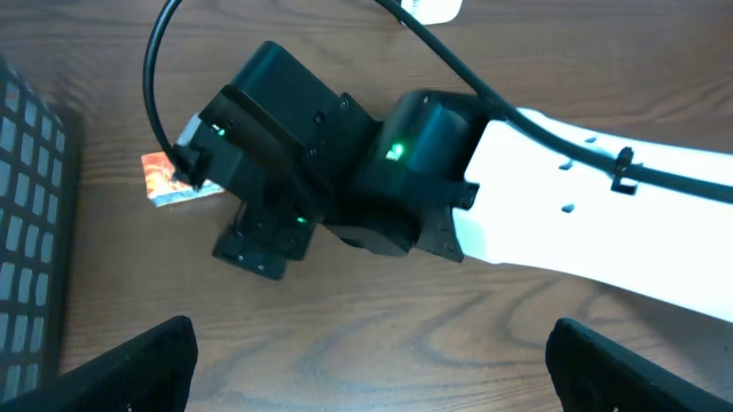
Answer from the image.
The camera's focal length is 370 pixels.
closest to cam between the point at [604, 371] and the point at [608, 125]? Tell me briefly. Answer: I'd say the point at [604, 371].
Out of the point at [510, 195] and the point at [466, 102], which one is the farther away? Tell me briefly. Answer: The point at [466, 102] is more distant.
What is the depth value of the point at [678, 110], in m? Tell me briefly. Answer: Depth: 0.531 m.
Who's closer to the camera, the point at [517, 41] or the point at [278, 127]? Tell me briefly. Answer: The nearer one is the point at [278, 127].
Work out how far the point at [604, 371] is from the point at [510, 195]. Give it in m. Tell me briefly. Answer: Somewhere around 0.112 m.
